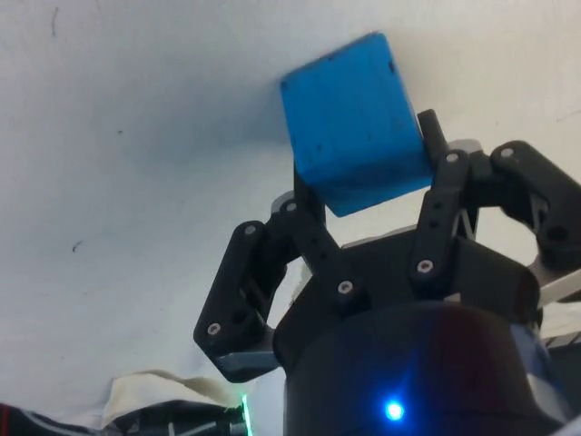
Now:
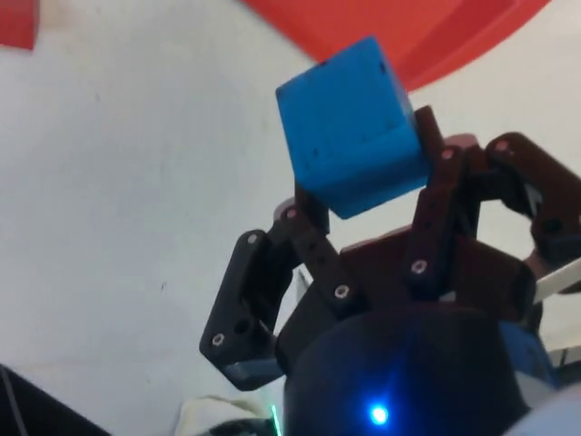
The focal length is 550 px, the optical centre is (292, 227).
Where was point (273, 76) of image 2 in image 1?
out of view
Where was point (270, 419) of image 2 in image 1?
[238, 408]
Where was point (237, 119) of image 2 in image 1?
out of view
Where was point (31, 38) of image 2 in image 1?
out of view
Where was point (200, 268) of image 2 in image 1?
[144, 224]
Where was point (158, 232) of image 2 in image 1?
[59, 159]
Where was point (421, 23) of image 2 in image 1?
out of view
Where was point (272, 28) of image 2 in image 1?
out of view
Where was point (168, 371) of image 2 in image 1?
[91, 348]
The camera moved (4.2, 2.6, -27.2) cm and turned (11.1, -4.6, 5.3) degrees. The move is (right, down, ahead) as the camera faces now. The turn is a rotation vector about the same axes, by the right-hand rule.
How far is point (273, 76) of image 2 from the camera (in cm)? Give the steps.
Same point in image 1: out of view, so can't triangulate
Depth by eye ~ 44.6 cm
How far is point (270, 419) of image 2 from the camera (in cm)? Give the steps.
Same point in image 1: (238, 408)
Lens distortion: small
With the camera's turn undone = (238, 408) rotated by (-11.1, 4.6, -5.3) degrees = (303, 537)
Disparity in y = 537 - 419 = 118 px
Pixels from centre = 537 - 227 = 310 px
Depth = (focal length * move down - pixels from centre * move ahead) / disparity = (550 * 2.6 - 310 * (-27.2)) / 118 = (1430 - (-8432)) / 118 = 9862 / 118 = 83.6 cm
